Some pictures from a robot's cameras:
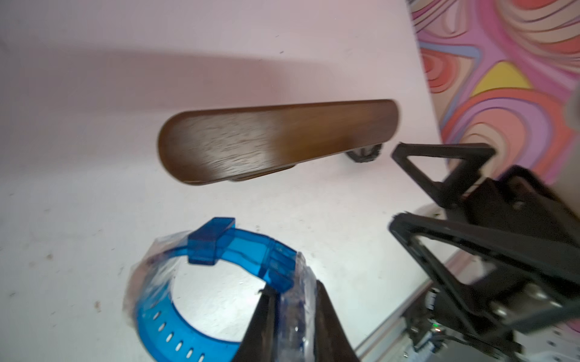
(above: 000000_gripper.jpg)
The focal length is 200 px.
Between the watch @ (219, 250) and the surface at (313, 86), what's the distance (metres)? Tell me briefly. roughly 0.362 m
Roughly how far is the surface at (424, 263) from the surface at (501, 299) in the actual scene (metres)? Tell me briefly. I'd say 0.041 m.
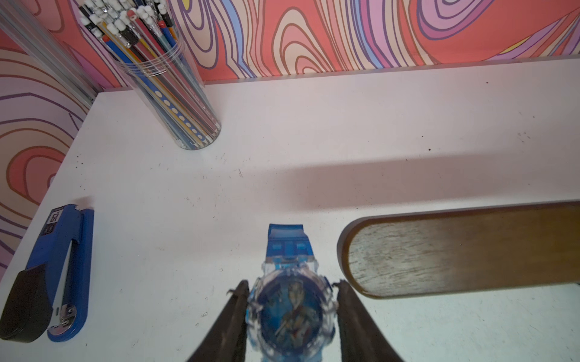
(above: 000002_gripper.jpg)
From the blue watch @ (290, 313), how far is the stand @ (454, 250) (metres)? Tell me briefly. 0.109 m or so.
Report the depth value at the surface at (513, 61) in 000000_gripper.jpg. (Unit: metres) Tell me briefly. 0.496 m or so.
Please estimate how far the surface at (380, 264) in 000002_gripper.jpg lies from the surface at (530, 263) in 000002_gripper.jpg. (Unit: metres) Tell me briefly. I'd say 0.089 m.
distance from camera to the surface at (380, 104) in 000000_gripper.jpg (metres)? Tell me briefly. The camera is 0.213 m from the surface at (380, 104) in 000000_gripper.jpg.
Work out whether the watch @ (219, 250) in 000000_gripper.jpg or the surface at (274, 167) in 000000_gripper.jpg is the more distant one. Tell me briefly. The surface at (274, 167) in 000000_gripper.jpg is more distant.
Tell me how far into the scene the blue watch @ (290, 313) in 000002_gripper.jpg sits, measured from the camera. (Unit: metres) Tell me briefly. Around 0.080 m.
